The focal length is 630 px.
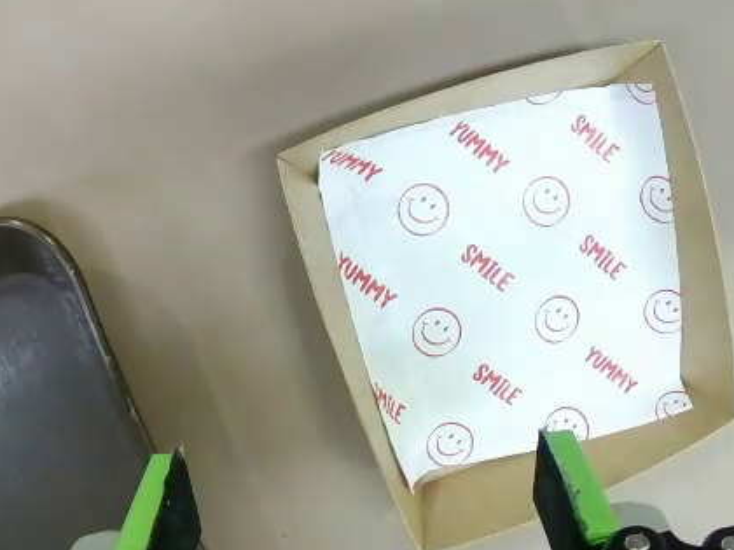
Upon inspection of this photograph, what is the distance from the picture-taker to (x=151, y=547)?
0.098 m

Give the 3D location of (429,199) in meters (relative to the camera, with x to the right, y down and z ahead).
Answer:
(0.021, -0.026, 0.216)

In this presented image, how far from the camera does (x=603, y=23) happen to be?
218 millimetres

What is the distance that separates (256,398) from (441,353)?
69 millimetres

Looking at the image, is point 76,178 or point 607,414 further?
point 607,414

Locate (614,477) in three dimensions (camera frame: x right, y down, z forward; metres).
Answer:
(0.093, 0.077, 0.219)

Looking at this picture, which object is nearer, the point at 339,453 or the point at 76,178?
the point at 76,178

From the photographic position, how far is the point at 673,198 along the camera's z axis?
0.681ft

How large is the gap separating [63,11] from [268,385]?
0.513ft

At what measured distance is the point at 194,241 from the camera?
0.215 metres

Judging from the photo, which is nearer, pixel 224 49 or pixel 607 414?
pixel 224 49

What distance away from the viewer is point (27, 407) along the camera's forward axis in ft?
0.692

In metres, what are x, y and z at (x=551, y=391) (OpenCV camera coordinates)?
(0.069, 0.044, 0.230)

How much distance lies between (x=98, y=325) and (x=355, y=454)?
105 millimetres

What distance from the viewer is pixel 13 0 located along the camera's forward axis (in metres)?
0.195

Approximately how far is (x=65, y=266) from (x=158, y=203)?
41 millimetres

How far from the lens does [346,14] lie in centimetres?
20.9

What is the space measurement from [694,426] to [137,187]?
0.225 metres

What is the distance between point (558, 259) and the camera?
22.2 cm

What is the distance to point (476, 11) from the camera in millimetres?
213

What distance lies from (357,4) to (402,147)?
0.054m
